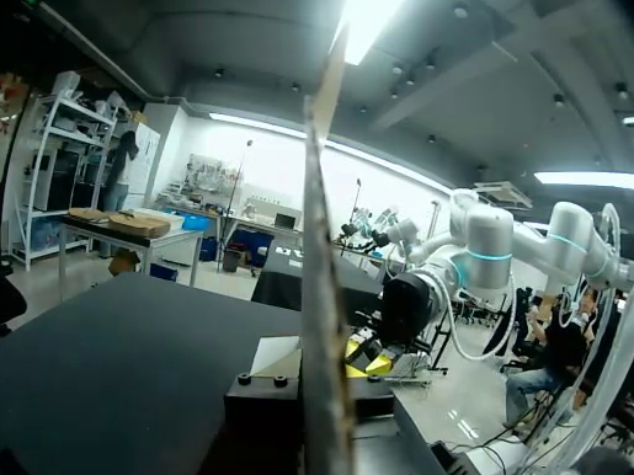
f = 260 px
Taking 6 metres as the threshold, is the spot at pixel (x=230, y=197) beyond it from the camera?
A) No
B) Yes
A
what is distance of the spot at pixel (x=346, y=127) to the camera
A) 9.31 metres
B) 20.13 metres
C) 4.31 metres
C
What is the depth value of the spot at pixel (x=408, y=59)?
A) 4.74 metres
B) 2.46 metres
B
How far does the spot at pixel (x=416, y=122) sit from the spot at pixel (x=373, y=353)?
A) 8.72 metres
B) 4.55 metres
B
Which has more distance from the camera: the spot at pixel (x=373, y=353) or the spot at pixel (x=207, y=443)?
A) the spot at pixel (x=373, y=353)
B) the spot at pixel (x=207, y=443)
A
Which of the spot at pixel (x=416, y=122) and the spot at pixel (x=168, y=339) is at the greater distance from the camera?
A) the spot at pixel (x=416, y=122)
B) the spot at pixel (x=168, y=339)
A
Please compute the straight-line distance between the spot at pixel (x=168, y=339) and the spot at pixel (x=408, y=59).
A) 0.83 metres
B) 1.69 metres
C) 0.41 metres
D) 3.43 metres
D
What is the true 3D distance from the spot at pixel (x=230, y=197) to the spot at pixel (x=207, y=443)?
A) 2.05 metres
B) 4.42 metres
B
